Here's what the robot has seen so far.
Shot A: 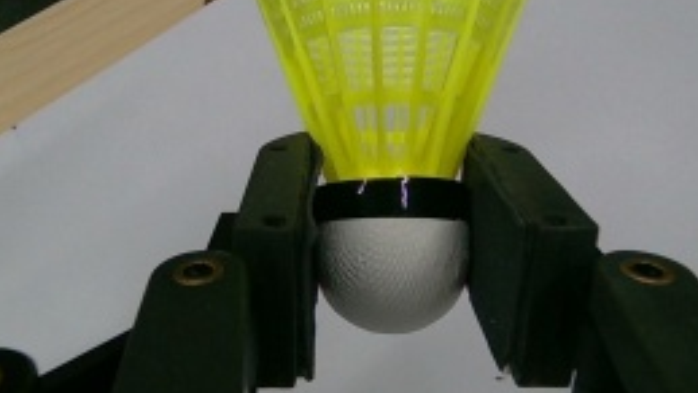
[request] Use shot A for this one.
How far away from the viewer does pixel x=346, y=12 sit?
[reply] About 7.8 cm.
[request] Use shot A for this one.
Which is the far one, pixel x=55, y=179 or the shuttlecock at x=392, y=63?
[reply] Pixel x=55, y=179 is further.
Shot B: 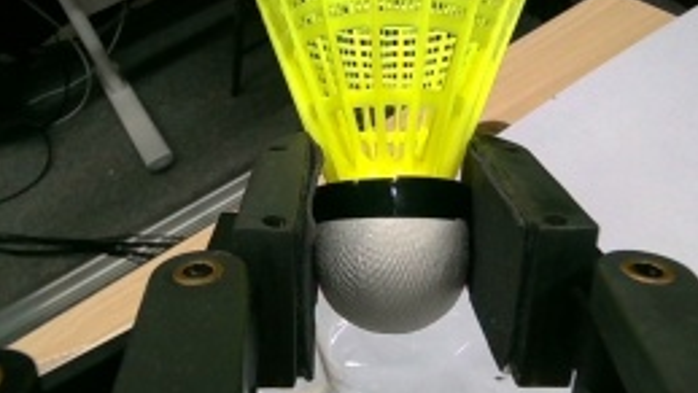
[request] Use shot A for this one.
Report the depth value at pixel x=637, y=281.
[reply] Somewhere near 6.7 cm.
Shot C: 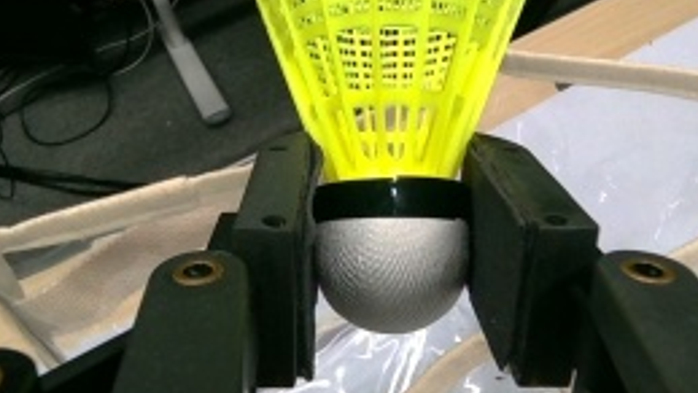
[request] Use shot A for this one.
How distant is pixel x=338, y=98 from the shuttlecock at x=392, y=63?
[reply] Somewhere around 0.9 cm.
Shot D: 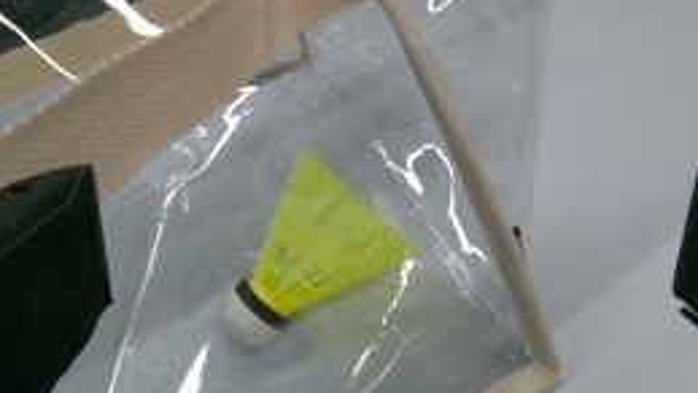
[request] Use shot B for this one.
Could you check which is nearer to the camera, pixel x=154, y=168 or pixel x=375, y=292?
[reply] Pixel x=375, y=292 is closer.
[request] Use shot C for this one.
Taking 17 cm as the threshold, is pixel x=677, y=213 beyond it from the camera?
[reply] yep
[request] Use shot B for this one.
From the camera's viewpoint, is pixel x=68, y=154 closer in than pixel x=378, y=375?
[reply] nope
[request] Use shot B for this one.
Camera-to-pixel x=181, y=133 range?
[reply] It's about 154.2 cm away.
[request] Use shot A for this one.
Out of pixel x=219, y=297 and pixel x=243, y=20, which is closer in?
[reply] Pretty sure it's pixel x=219, y=297.
